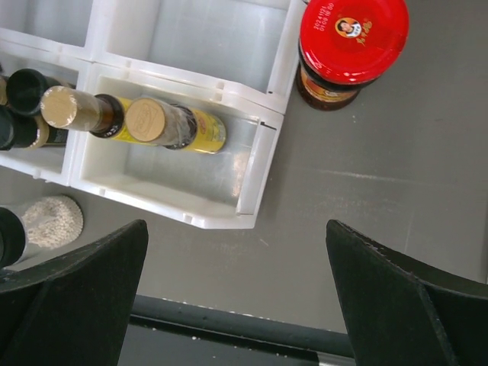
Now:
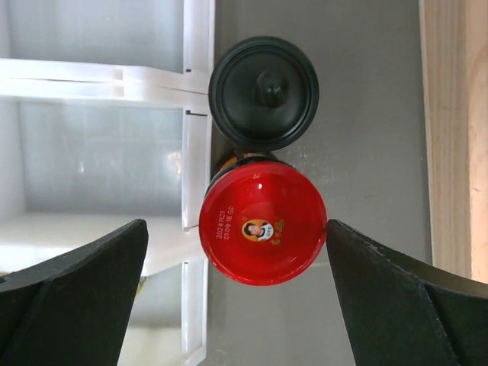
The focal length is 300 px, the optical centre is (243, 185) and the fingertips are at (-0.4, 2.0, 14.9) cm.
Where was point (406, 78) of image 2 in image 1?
out of view
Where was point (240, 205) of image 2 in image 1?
[339, 4]
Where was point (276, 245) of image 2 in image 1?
[360, 43]
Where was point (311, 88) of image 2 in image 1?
out of view
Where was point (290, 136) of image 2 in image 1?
out of view
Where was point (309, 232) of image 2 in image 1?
[389, 38]
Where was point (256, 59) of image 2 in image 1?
out of view
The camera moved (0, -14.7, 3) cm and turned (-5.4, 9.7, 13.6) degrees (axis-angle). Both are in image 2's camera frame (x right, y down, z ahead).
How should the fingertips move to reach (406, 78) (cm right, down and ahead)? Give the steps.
In image 1: out of view, so can't triangulate
Depth by eye: about 27.1 cm
Right of the camera: about 14.9 cm
Down from the camera: about -9.8 cm
Offset = (right, down, depth) - fingertips = (14.9, -9.8, 27.1) - (-0.4, 2.0, 14.9) = (15.3, -11.8, 12.2) cm
Between the fingers? no
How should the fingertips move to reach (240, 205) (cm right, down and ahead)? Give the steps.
In image 1: (339, 4)
Lens distortion: small
With the camera's turn undone = (339, 4) rotated by (5.4, -9.7, -13.6) degrees = (241, -44)
Disparity in y = -44 - 205 = -249 px
Pixels from centre = -44 - 185 = -229 px
Depth = (focal length * move down - pixels from centre * move ahead) / disparity = (300 * (-14.7) - (-229) * 3) / (-249) = (-4410 - (-687)) / (-249) = -3723 / (-249) = 15.0 cm
Right of the camera = (x - centre x) * depth / focal length = (240 - 243) * 15.0 / 300 = -0.1 cm
Down from the camera = (y - centre y) * depth / focal length = (205 - 185) * 15.0 / 300 = 1.0 cm
Offset = (right, down, depth) - fingertips = (-0.1, 1.0, 15.0) - (-0.4, 2.0, 14.9) = (0.3, -1.0, 0.1) cm
Between the fingers? maybe
